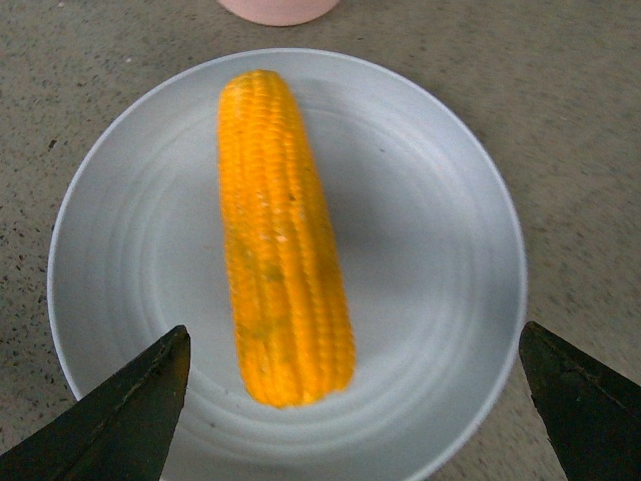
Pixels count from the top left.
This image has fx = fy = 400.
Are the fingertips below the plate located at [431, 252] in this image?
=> yes
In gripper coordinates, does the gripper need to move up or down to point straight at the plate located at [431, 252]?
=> down
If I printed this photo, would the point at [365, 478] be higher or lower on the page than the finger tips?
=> lower
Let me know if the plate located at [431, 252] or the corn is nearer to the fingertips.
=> corn
